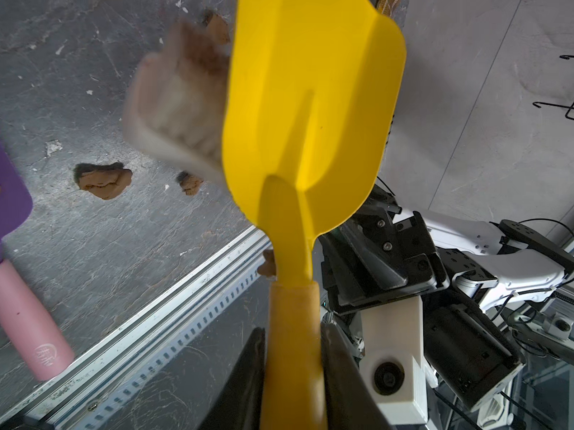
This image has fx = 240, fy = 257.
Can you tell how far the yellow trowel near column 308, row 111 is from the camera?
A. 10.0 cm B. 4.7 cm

A

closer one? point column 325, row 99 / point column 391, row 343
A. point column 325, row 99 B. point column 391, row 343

A

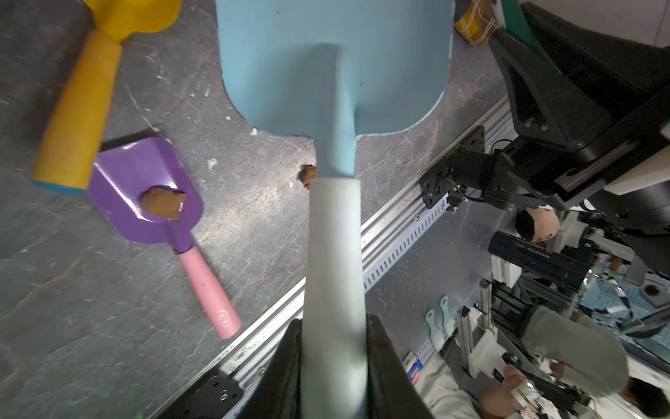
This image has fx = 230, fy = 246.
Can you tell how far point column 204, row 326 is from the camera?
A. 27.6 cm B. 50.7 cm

A

